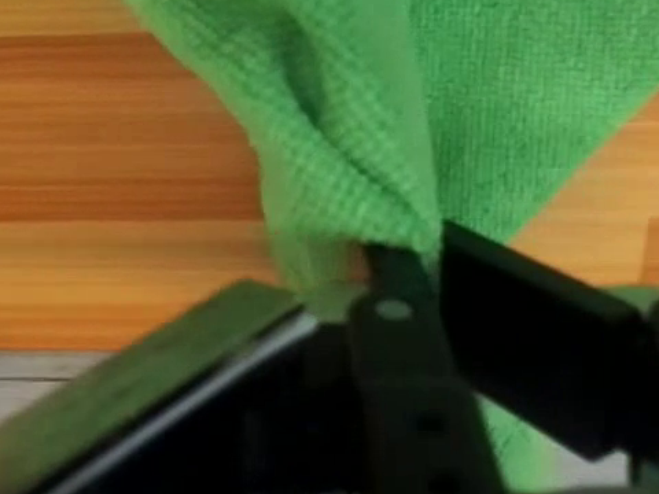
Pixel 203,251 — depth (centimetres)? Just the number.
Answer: 30.3
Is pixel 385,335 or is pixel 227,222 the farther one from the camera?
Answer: pixel 227,222
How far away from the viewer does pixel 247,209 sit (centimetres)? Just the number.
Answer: 29.3
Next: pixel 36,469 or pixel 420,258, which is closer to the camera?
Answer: pixel 36,469
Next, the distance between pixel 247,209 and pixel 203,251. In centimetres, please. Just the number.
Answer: 2.1
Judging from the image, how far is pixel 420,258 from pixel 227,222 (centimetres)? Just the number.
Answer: 15.6
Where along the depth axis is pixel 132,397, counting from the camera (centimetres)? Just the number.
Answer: 10.4
